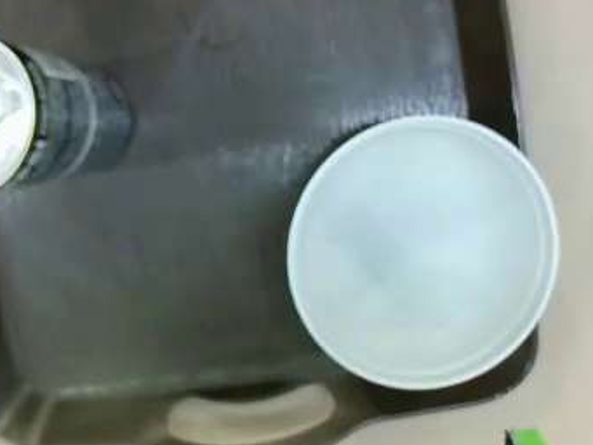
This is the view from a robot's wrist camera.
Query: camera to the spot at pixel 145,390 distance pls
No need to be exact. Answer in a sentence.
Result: The spot at pixel 145,390 lies at roughly 32 centimeters from the camera.
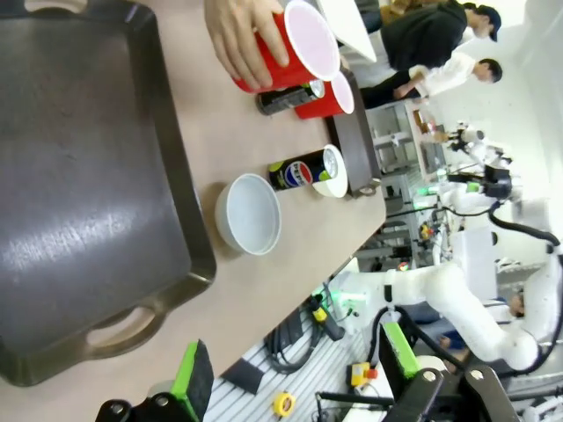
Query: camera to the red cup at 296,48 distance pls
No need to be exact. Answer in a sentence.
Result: The red cup at 296,48 lies at roughly 30 centimeters from the camera.
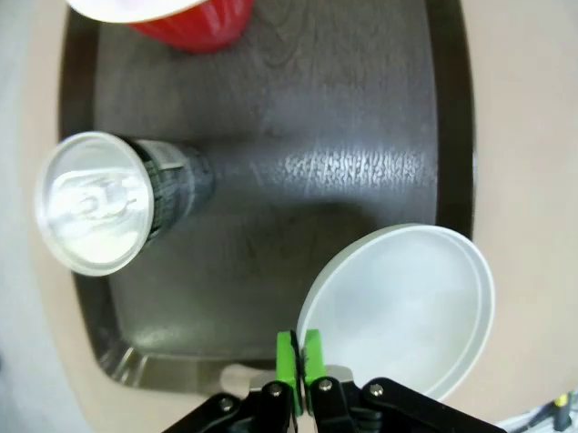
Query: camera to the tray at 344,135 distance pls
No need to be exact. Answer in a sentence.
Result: The tray at 344,135 lies at roughly 22 centimeters from the camera.
